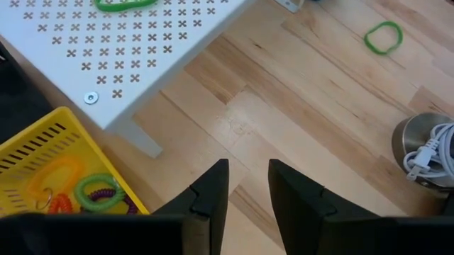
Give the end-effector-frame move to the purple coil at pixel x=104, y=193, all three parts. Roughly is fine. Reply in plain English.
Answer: Should be 15 centimeters to the left, 10 centimeters down and 12 centimeters forward.
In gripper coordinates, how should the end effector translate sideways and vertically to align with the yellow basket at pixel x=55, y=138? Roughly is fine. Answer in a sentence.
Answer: To center the yellow basket at pixel x=55, y=138 on the tool axis, the gripper moves 20 centimeters to the left and 4 centimeters down.
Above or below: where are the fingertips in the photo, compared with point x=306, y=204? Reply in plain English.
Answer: In the photo, the fingertips are above point x=306, y=204.
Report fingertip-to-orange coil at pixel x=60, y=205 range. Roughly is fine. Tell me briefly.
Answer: About 23 centimeters straight-line.
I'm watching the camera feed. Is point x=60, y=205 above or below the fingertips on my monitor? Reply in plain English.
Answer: In the picture, point x=60, y=205 is below the fingertips.
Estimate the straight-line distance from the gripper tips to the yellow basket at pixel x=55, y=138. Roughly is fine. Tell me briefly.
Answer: Around 25 centimeters to the yellow basket at pixel x=55, y=138.
